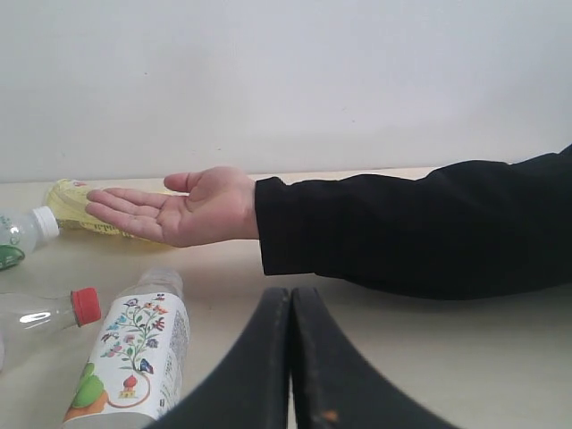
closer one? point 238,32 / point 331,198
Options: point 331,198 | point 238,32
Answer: point 331,198
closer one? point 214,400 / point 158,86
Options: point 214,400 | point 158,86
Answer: point 214,400
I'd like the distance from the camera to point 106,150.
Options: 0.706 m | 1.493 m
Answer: 0.706 m
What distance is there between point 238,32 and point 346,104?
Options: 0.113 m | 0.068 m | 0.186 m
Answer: 0.186 m
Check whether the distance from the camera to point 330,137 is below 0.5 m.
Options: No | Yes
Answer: No
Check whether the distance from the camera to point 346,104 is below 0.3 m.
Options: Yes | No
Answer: No
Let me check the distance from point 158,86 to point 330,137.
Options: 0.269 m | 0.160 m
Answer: 0.269 m
